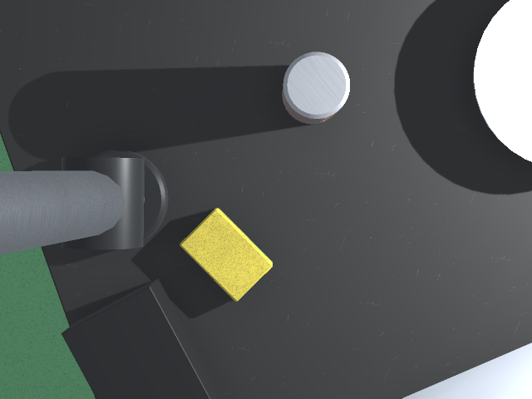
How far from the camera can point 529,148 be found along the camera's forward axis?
1.038 metres

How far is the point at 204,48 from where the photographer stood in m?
1.065

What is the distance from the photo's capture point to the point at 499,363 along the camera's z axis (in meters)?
1.047

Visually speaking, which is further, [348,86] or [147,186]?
[147,186]

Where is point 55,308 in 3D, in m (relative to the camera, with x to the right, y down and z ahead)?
(-0.388, 0.202, 1.772)

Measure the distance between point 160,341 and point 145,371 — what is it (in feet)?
0.117

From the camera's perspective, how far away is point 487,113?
1030 mm

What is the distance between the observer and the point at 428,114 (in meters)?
1.065

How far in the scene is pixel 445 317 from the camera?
3.520 ft

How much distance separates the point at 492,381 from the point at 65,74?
56.8cm

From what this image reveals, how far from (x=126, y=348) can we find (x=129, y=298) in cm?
5.3

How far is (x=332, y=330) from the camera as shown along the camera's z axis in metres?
1.074

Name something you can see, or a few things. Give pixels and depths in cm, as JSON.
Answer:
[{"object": "can", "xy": [315, 87], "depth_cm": 94.4}]

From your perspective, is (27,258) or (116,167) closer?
(116,167)

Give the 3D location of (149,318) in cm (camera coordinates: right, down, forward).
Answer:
(-12.2, 12.4, 100.2)

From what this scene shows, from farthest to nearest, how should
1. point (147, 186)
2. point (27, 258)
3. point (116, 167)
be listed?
point (27, 258), point (147, 186), point (116, 167)

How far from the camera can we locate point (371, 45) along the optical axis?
106.3cm

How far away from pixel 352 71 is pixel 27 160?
0.375 m
